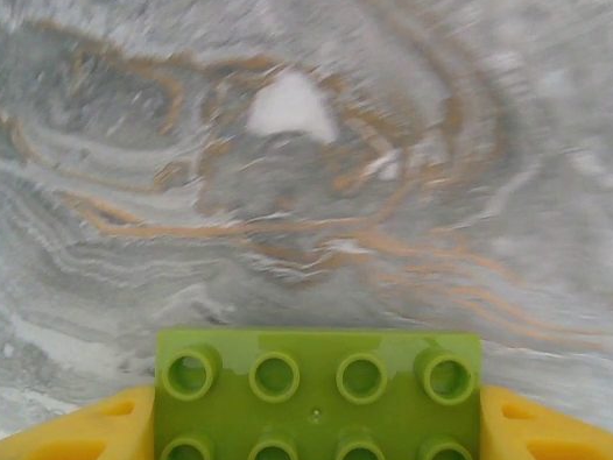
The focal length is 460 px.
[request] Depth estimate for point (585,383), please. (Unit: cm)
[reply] 11.3 centimeters
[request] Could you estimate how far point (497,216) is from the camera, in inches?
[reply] 4.5 inches
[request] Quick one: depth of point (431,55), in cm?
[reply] 11.8 centimeters
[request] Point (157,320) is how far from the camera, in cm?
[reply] 10.9 centimeters
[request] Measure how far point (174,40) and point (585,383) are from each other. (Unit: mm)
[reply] 135 millimeters
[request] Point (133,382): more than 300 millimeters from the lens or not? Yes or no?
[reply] no
